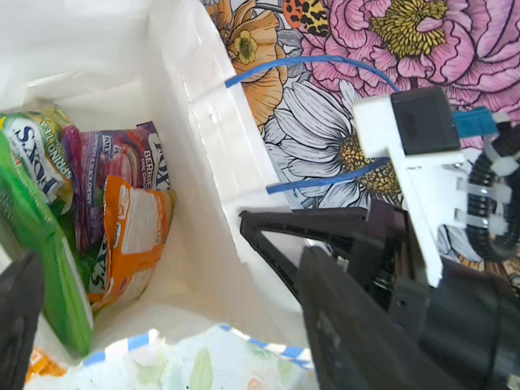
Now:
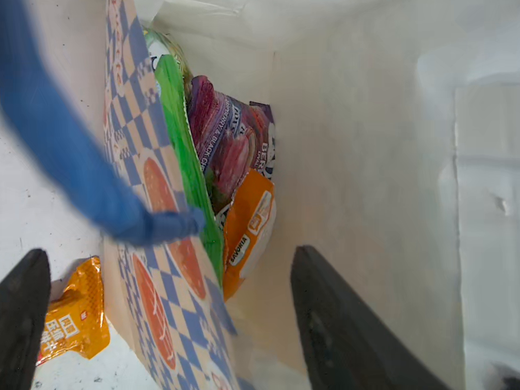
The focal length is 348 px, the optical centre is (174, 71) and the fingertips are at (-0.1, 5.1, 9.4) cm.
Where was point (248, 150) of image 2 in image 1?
[129, 161]
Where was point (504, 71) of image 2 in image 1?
[190, 44]
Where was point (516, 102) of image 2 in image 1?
[198, 57]
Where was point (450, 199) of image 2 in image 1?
[195, 127]
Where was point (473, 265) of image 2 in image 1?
[213, 160]
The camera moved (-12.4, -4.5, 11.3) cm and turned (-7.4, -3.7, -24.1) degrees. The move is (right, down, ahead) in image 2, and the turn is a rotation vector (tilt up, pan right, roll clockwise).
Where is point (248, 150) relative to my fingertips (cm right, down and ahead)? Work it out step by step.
In image 1: (129, 161)
Lens distortion: small
Corrected for the turn = (129, 161) rotated by (7.4, 3.7, 24.1) degrees = (129, 94)
Shift in x = 129 - 248 = -119 px
Pixels from centre = 129 - 174 = -45 px
Depth = (focal length × move right - pixels from centre × move ahead) / shift = (348 × (-12.4) - (-45) × 11.3) / (-119) = (-4315.2 - (-508.5)) / (-119) = -3806.7 / (-119) = 32.0 cm
Right of the camera ≈ 6.9 cm
Down from the camera ≈ 6.7 cm
From the fingertips = (right, down, depth) - fingertips = (6.9, 6.7, 32.0) - (-0.1, 5.1, 9.4) = (7.0, 1.6, 22.6) cm
Is that point where the fingertips would close? no
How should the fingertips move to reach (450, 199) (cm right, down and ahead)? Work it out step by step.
In image 1: (195, 127)
Lens distortion: small
Corrected for the turn = (195, 127) rotated by (7.4, 3.7, 24.1) degrees = (201, 91)
Shift in x = 201 - 450 = -249 px
Pixels from centre = 201 - 174 = 27 px
Depth = (focal length × move right - pixels from centre × move ahead) / shift = (348 × (-12.4) - 27 × 11.3) / (-249) = (-4315.2 - 305.1) / (-249) = -4620.3 / (-249) = 18.6 cm
Right of the camera ≈ 14.8 cm
Down from the camera ≈ 6.4 cm
From the fingertips = (right, down, depth) - fingertips = (14.8, 6.4, 18.6) - (-0.1, 5.1, 9.4) = (14.9, 1.3, 9.2) cm
Is that point where the fingertips would close? no
